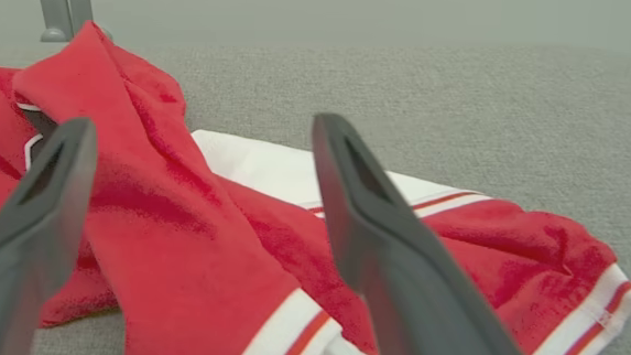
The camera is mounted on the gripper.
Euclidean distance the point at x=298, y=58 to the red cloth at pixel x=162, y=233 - 25.0 cm
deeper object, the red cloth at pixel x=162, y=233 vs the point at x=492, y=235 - The point at x=492, y=235
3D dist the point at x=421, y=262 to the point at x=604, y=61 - 43.9 cm
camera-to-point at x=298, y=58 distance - 41.5 cm
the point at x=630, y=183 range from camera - 33.2 cm
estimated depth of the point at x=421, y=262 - 8.2 cm
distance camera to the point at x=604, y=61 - 45.9 cm
